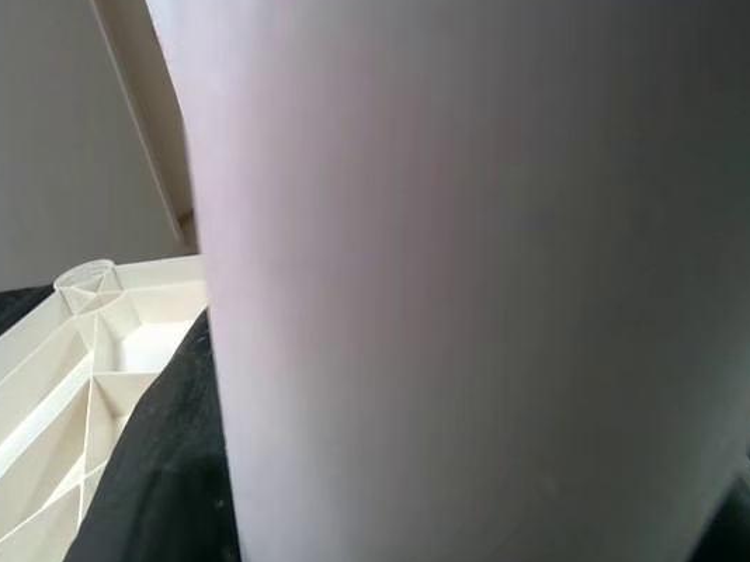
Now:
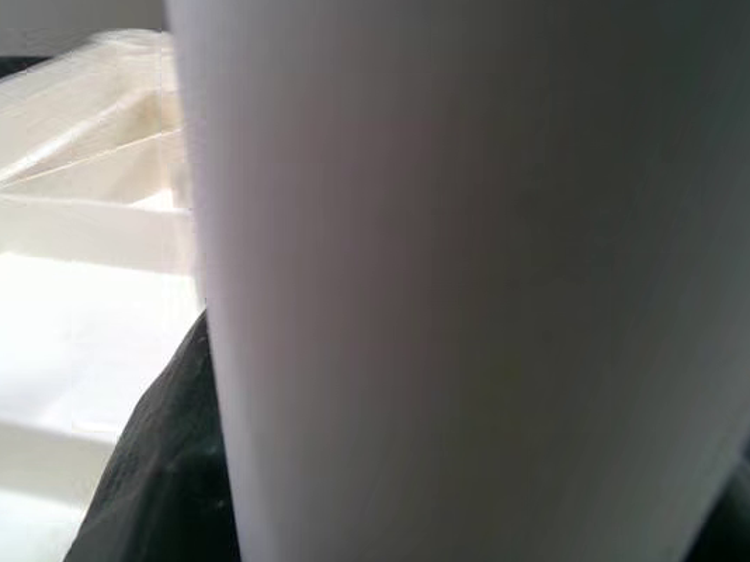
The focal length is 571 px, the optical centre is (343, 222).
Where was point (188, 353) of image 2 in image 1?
on the gripper
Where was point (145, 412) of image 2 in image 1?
on the gripper
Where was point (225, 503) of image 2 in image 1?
on the gripper
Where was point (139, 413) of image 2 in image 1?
on the gripper
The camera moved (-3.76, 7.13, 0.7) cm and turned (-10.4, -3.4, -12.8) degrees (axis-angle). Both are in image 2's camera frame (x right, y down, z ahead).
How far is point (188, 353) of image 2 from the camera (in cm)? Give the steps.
In image 1: it moves with the camera, so can't triangulate
Estimated depth ≈ 7.0 cm
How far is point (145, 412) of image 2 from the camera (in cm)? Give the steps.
In image 1: it moves with the camera, so can't triangulate
Estimated depth ≈ 6.6 cm
